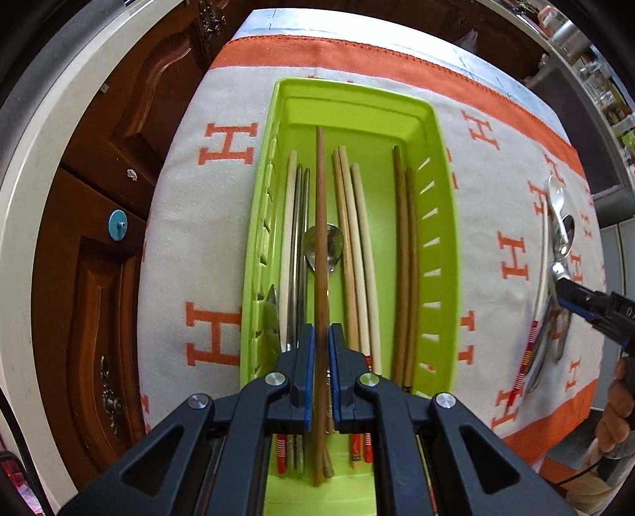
- Report the depth value at the spot at [276, 275]. (in centimeters) Roughly is fine.
- ~16 cm
- in the picture how much farther away the spot at [120, 172] is than the spot at [504, 325]
(in centimeters) Roughly is fine.
- ~4 cm
- how far the spot at [382, 237] from the spot at [504, 325]
(in centimeters) Roughly is fine.
- ~15 cm
- How much distance separates the camera from the spot at [108, 286]? (in centimeters) Roughly is fine.
- ~21 cm
- Give the depth of the spot at [382, 237] relative to the camera. (in centimeters) Roughly is fine.
- ~17 cm
- Distance, the spot at [207, 77] to the spot at [120, 172]? (in centimeters) Roughly is fine.
- ~15 cm
- What depth would a depth sensor at the camera report for the spot at [273, 165]? (in centimeters) Roughly is fine.
- ~15 cm
